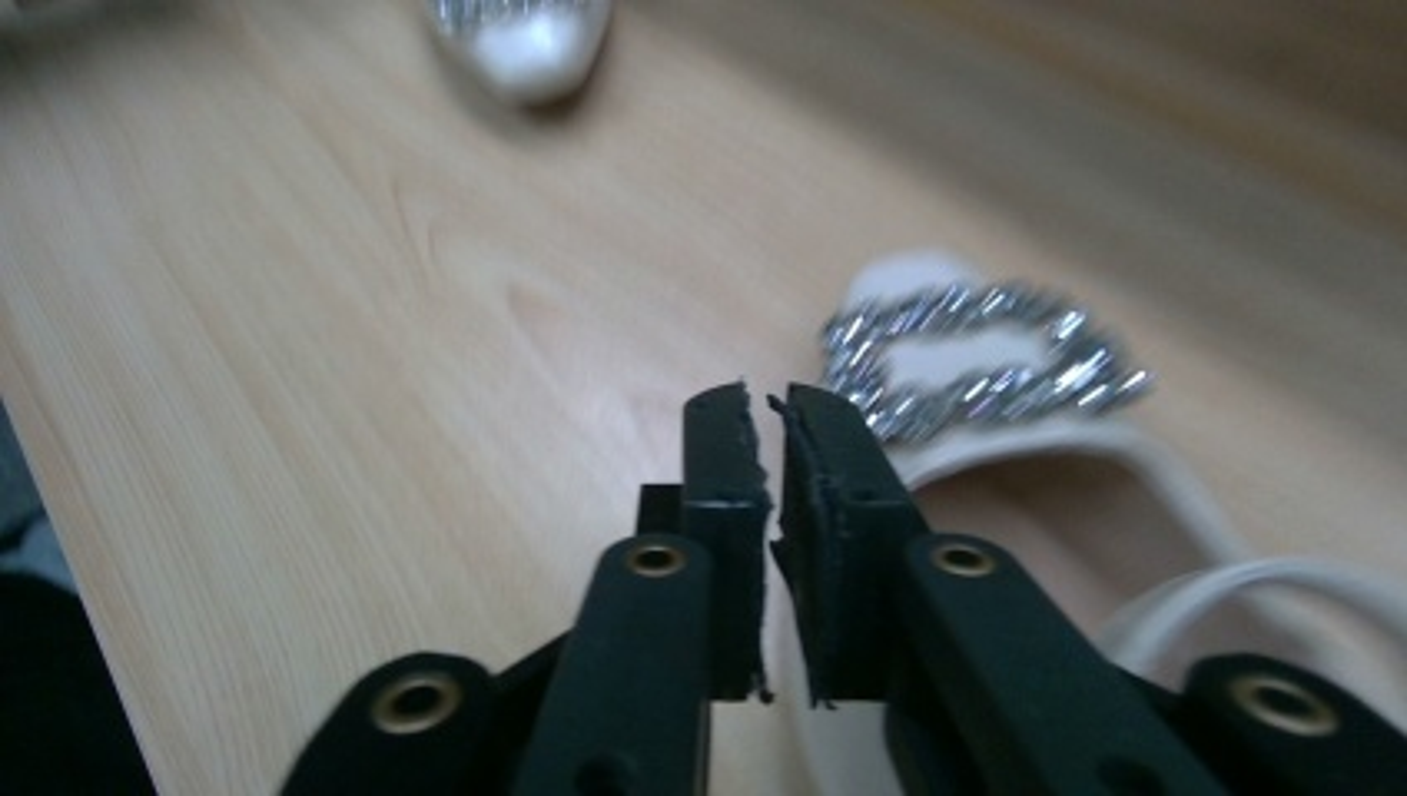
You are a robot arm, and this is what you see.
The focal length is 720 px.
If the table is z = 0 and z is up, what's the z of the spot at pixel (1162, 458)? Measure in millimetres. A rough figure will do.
0 mm
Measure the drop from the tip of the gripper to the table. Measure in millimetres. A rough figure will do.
62 mm
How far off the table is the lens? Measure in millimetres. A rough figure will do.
160 mm
